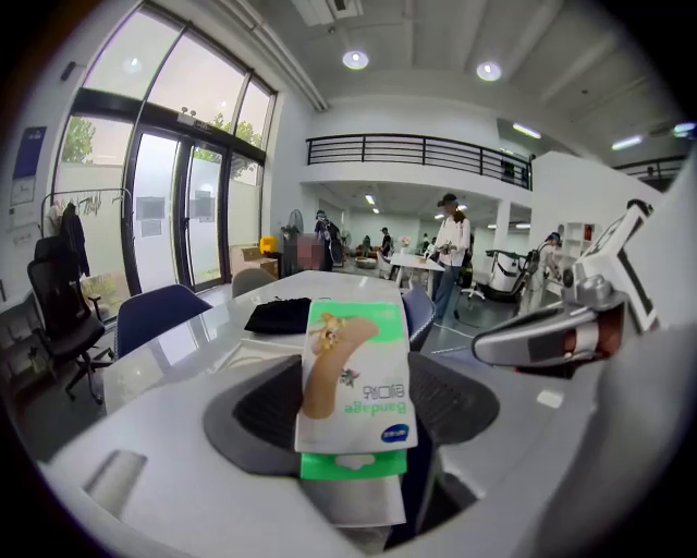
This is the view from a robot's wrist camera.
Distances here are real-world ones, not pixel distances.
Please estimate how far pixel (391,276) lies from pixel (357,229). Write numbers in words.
Three hundred seventy-four centimetres.
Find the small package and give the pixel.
(356,375)
